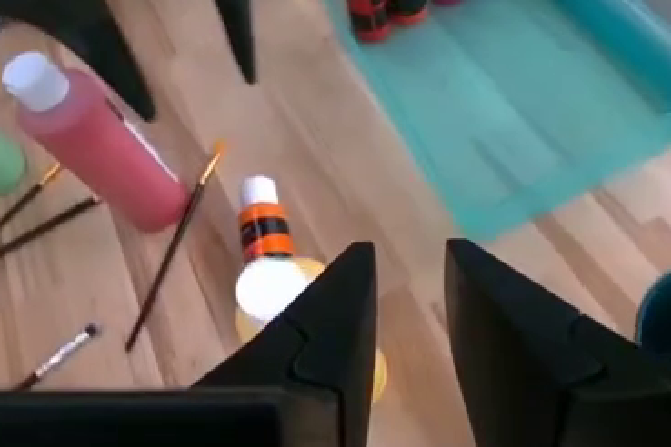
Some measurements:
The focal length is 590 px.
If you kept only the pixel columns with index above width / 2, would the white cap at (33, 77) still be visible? no
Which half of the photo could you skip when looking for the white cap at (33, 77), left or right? right
